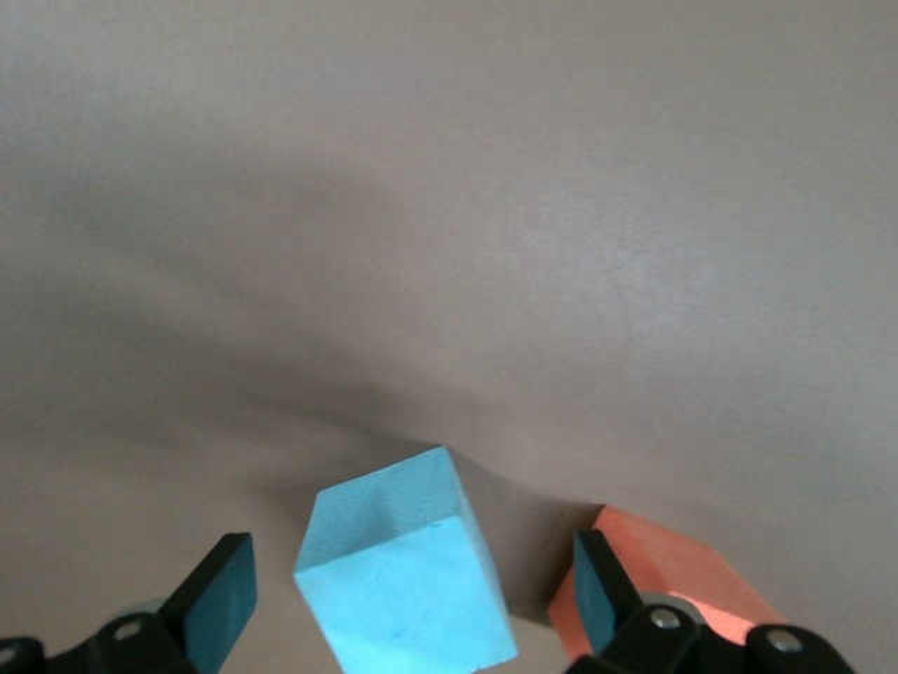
Distance of the tilted light blue block located at x=404, y=576 from the gripper fingertips? Tell me briefly.
I estimate 2.6 cm.
Side offset from my fingertips to the orange block located at x=660, y=579? Tell me briefly.
8.6 cm to the right or so.
How far do you have to raise or lower the gripper, in its own frame, to point straight at the orange block located at x=660, y=579? Tell me briefly.
I'd say 3.1 cm down.
Tell me the along-axis distance from the gripper's tips to the orange block located at x=660, y=579. Tell me briefly.
Around 2.7 cm to go.
